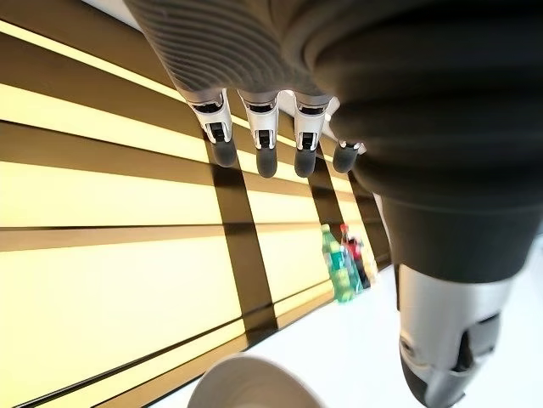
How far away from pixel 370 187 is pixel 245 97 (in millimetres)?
92

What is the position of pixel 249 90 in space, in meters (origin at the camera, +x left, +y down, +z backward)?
(0.010, -0.047, -0.096)

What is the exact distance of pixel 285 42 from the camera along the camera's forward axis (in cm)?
6.3

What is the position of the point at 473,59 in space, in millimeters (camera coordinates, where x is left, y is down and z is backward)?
(-34, -28, -46)

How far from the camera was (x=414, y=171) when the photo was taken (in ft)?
0.20

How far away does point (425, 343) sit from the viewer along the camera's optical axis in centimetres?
7.7

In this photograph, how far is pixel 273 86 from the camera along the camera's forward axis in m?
0.09

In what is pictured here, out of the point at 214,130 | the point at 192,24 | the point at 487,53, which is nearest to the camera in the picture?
the point at 487,53

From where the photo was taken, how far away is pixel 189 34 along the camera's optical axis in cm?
7.4

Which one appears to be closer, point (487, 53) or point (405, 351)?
point (487, 53)

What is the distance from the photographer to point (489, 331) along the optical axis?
2.67 inches

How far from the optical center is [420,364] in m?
0.08

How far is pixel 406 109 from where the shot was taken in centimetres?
5.4

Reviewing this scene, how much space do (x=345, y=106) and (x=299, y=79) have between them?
2.9 cm

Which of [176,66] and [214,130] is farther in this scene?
[214,130]

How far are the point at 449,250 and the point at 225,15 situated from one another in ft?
0.26

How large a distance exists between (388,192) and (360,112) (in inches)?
0.81

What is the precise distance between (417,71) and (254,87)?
0.187 ft

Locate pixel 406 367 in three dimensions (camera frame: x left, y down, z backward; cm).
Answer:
(-4.2, 4.8, -8.6)

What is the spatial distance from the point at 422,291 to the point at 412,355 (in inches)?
0.96

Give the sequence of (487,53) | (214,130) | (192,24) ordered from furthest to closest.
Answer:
(214,130) > (192,24) > (487,53)

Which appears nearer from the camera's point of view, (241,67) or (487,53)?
(487,53)

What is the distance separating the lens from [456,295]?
66 millimetres
